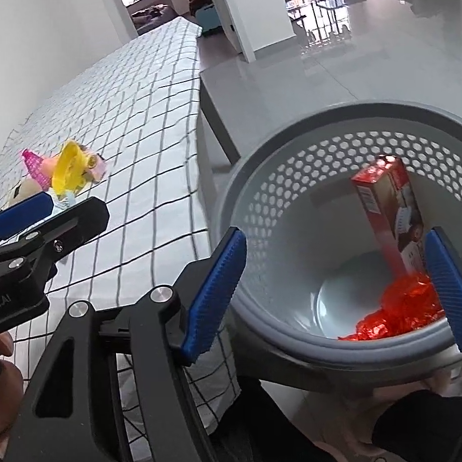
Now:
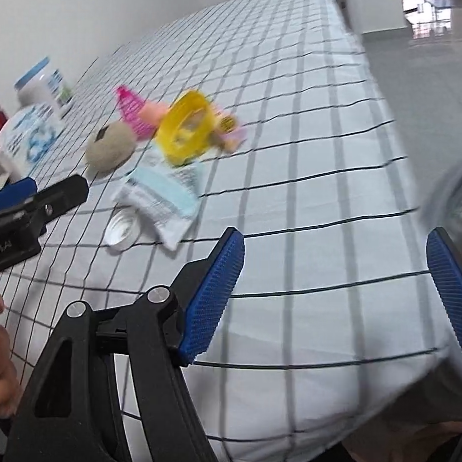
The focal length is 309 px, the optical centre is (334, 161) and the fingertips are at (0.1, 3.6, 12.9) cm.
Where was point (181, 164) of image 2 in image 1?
[66, 199]
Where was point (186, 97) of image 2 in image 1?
[67, 147]
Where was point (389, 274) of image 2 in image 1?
[174, 237]
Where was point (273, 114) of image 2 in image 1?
[125, 146]
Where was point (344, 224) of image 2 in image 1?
[153, 211]
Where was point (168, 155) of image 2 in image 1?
[58, 195]
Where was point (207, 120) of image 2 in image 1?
[80, 161]
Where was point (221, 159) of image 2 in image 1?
[92, 189]
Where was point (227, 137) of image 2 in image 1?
[93, 171]
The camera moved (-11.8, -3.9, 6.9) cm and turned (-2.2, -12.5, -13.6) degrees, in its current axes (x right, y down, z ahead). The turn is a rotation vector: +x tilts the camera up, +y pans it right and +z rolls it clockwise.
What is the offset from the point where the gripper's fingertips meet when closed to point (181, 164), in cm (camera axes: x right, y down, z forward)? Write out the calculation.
Match in image 1: (66, 199)
Lens distortion: too large to triangulate
Depth by eye ≈ 28.6 cm
Right of the camera ≈ -15.5 cm
Down from the camera ≈ 0.3 cm
From the fingertips = (right, down, depth) − fingertips = (-15.5, 0.3, 28.6) − (0.1, 3.6, 12.9) = (-15.6, -3.3, 15.7) cm
Between the fingers? no
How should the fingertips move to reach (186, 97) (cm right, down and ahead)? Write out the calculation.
Match in image 1: (67, 147)
Lens distortion: too large to triangulate
Depth by eye ≈ 30.8 cm
Right of the camera ≈ -16.4 cm
Down from the camera ≈ -7.1 cm
From the fingertips = (right, down, depth) − fingertips = (-16.4, -7.1, 30.8) − (0.1, 3.6, 12.9) = (-16.5, -10.7, 17.9) cm
Between the fingers? no
